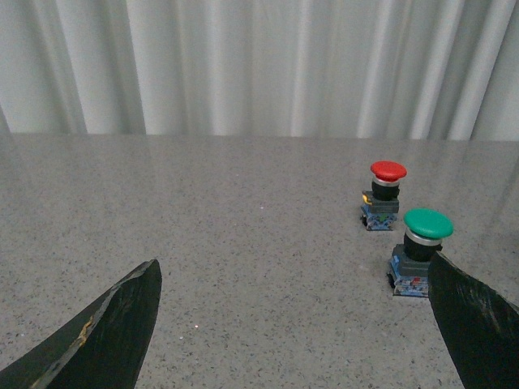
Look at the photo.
Width of the red cap please.
Options: 8 cm | 4 cm
Answer: 4 cm
How far is the green button near (431, 224) from the red cap near (388, 170)?
Options: 18 cm | 10 cm
Answer: 10 cm
